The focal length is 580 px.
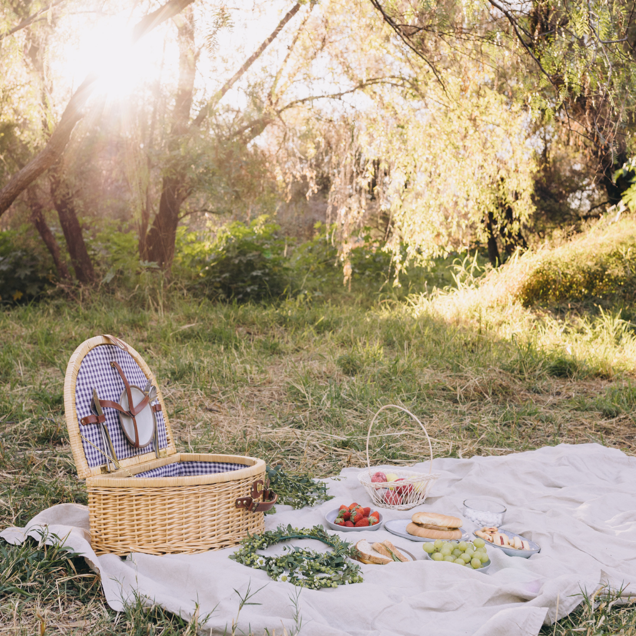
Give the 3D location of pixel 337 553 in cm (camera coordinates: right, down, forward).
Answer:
(7, 83, 204)

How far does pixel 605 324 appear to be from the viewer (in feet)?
19.9

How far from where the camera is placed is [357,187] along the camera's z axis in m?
6.31

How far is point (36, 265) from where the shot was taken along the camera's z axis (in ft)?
23.6

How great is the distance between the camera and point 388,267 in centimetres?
898

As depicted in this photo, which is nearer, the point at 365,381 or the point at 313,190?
the point at 365,381

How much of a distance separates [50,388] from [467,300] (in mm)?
4597

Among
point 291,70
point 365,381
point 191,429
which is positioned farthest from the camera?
point 291,70

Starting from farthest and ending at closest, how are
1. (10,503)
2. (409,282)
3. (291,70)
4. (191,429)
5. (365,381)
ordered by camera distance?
(409,282) → (291,70) → (365,381) → (191,429) → (10,503)

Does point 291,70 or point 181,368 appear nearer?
point 181,368

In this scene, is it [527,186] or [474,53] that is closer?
[474,53]

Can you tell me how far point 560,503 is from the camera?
2707 mm

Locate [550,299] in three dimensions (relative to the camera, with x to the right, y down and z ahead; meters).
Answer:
(2.81, -0.22, 6.98)

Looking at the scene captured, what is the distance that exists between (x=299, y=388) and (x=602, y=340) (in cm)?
334

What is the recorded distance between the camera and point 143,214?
671cm

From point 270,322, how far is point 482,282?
2.82 metres

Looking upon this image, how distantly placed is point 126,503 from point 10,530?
18.8 inches

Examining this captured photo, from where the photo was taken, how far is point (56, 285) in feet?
23.6

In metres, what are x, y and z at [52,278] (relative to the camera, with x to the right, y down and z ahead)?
(-3.28, -0.48, 7.12)

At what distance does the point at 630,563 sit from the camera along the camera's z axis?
6.97 feet

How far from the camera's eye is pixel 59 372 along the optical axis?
4645 millimetres

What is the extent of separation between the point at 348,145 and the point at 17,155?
3.82 meters

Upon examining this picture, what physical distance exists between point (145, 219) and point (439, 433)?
4.58m
